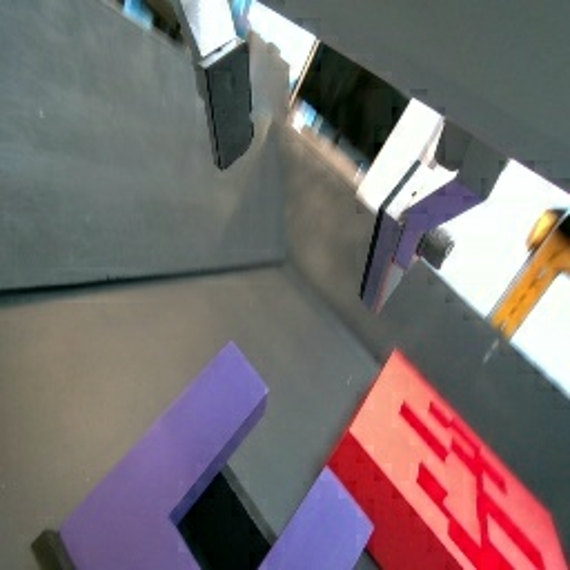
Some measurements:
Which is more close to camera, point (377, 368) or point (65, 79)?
point (65, 79)
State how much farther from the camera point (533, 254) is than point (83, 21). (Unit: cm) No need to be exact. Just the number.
22
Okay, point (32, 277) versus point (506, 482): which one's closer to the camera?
point (32, 277)
